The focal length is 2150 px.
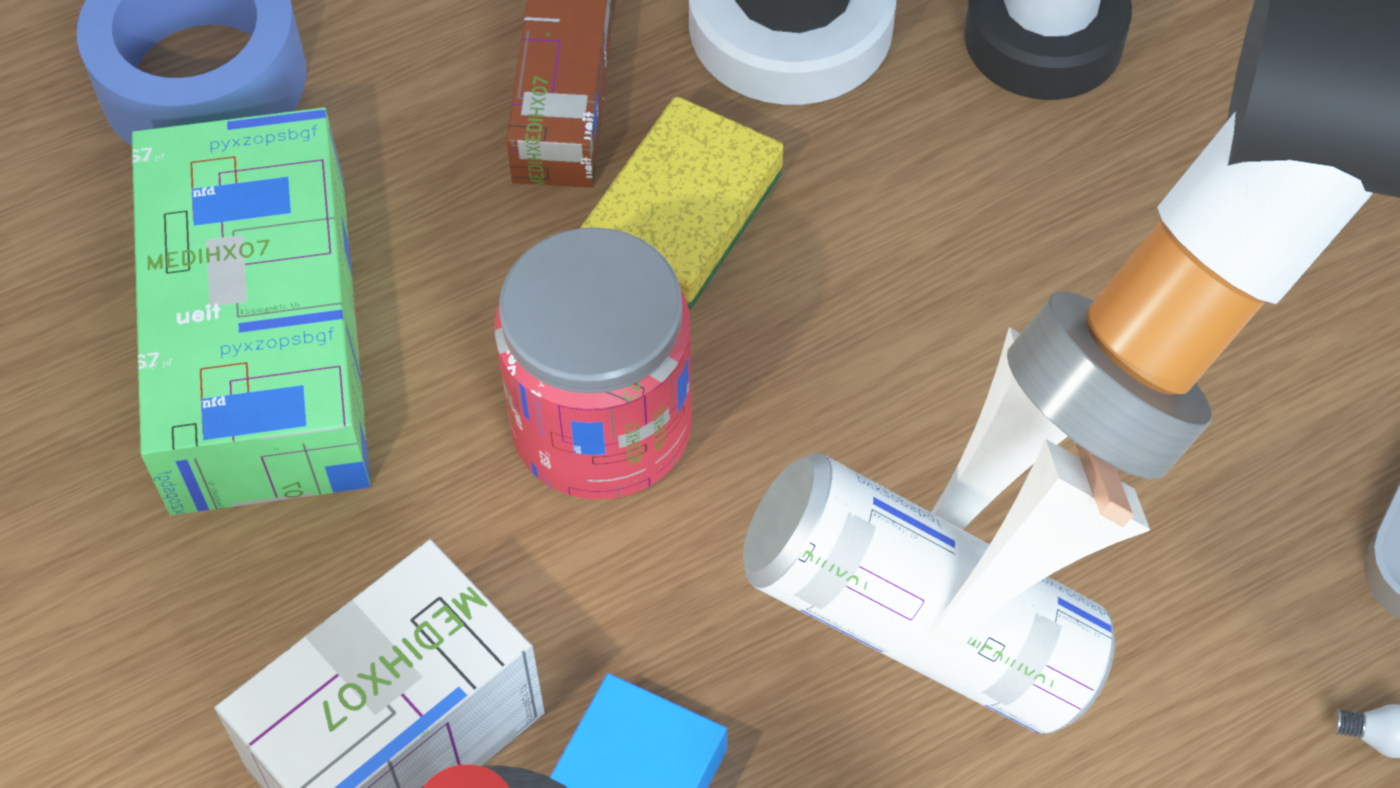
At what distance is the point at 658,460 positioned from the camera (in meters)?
1.02

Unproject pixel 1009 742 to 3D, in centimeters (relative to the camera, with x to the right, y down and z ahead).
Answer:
(14.0, 15.8, 97.5)

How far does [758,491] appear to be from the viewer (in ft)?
3.41

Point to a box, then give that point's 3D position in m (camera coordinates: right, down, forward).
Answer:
(389, 687), at (-0.131, 0.124, 0.906)

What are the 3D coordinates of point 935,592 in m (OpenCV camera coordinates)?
(0.083, 0.070, 0.754)

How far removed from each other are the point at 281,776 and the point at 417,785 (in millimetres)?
67

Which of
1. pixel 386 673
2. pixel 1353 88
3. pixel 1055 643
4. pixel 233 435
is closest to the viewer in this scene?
pixel 1353 88

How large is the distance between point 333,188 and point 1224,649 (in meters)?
0.48

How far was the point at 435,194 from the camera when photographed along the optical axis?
3.708 feet

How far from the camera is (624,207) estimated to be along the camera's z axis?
1093 mm

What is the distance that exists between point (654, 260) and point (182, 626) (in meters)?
0.28

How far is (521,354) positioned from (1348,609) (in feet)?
1.33

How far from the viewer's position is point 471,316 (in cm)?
109.2

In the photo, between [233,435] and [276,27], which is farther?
[276,27]

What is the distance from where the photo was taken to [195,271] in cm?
103.1

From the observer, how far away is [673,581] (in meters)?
1.02

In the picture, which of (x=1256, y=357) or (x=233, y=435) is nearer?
(x=233, y=435)

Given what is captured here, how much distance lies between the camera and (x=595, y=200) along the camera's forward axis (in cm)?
112.8

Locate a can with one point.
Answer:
(907, 584)
